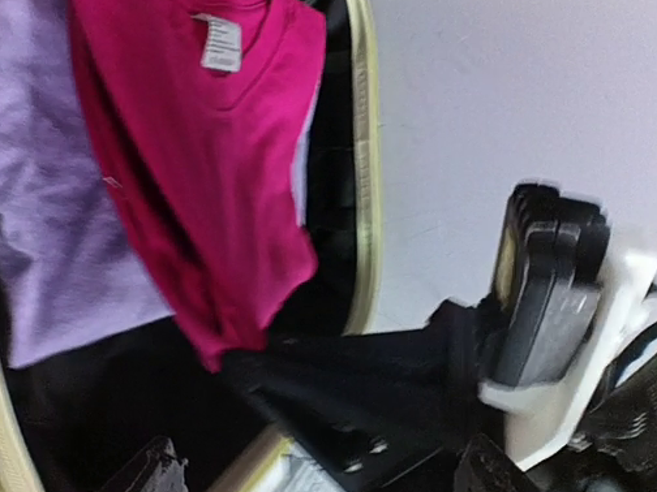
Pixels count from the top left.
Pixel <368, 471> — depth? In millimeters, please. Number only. 152
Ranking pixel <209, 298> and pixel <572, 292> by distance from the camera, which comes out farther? pixel <209, 298>
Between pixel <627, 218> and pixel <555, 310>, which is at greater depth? pixel <627, 218>
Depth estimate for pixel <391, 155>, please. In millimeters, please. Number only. 481
